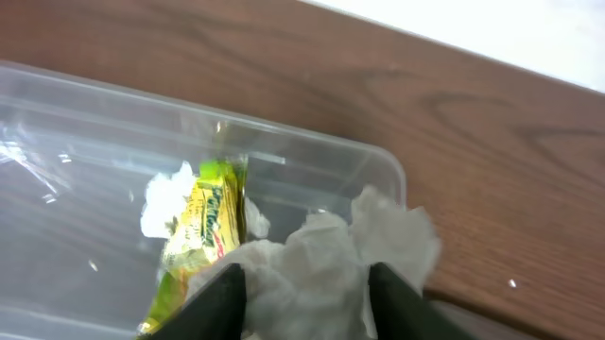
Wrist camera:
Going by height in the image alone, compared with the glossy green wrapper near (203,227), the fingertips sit lower.
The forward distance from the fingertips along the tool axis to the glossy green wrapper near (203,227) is 85 millimeters.
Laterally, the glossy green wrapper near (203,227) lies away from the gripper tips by 62 millimeters left.
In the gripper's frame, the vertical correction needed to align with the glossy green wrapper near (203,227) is 44 millimeters down.
